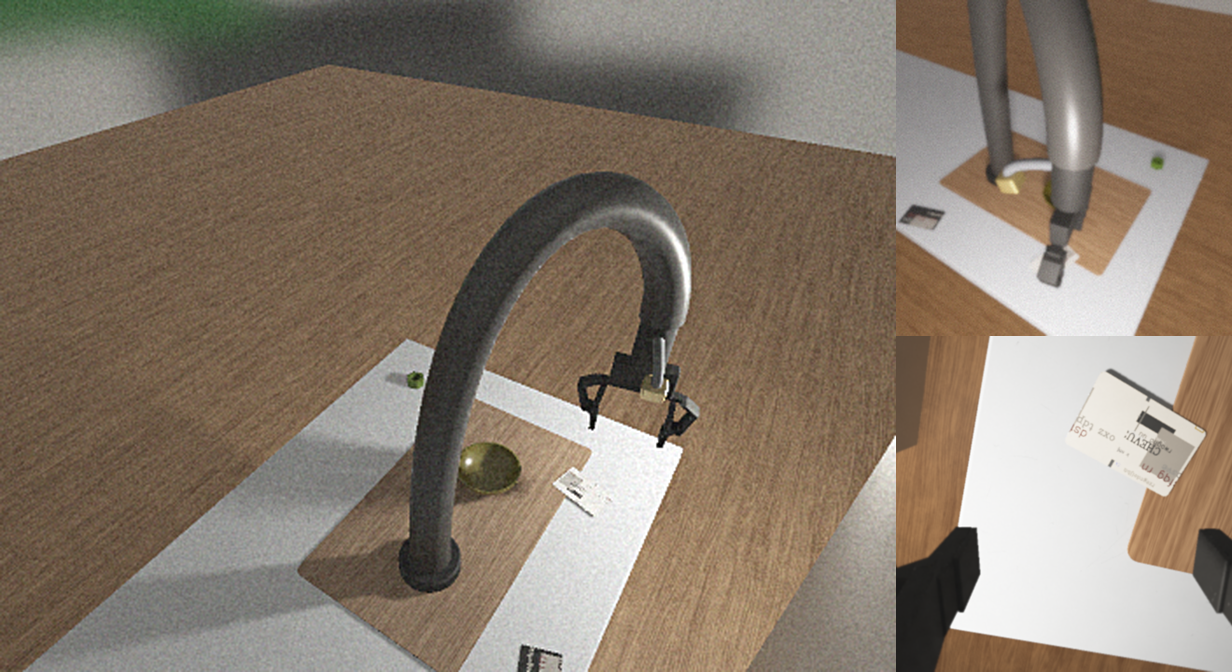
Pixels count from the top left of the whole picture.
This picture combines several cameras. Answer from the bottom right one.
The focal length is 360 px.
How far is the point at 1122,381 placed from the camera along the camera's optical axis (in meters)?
0.24

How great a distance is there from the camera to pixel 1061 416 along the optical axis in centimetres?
25.1

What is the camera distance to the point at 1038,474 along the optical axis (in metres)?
0.26

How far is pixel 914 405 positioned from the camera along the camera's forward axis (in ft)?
2.81

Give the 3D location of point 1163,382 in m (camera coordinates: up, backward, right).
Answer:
(0.083, -0.246, 0.068)

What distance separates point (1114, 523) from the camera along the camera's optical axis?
27.6 centimetres

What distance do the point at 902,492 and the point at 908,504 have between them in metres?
0.04

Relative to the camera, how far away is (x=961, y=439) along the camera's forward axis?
36.97 inches

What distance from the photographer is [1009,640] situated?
3.691 ft

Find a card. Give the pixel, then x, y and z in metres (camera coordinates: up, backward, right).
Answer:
(1134, 435), at (0.048, -0.253, 0.049)

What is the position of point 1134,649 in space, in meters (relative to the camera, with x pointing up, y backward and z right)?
(-0.125, -0.311, 0.061)

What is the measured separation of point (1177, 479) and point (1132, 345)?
97mm

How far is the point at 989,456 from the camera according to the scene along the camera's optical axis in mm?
258
